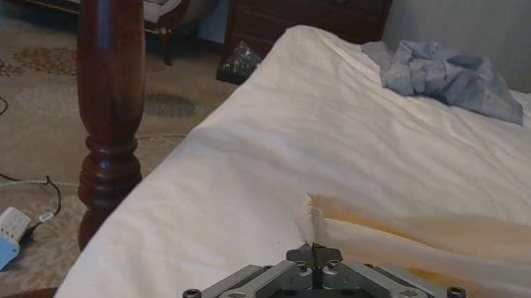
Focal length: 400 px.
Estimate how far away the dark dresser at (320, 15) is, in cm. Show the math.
Real span ≈ 113.0 cm
Opposite edges: (231, 4), (383, 24)
Span in pixels = √((383 - 231)² + (24 - 4)²) = 153 px
Depth = focal length · real span / span in pixels = 400 · 113.0 / 153 = 295.4 cm
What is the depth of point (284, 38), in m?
1.365
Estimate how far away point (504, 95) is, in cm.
114.2
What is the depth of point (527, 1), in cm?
318.8
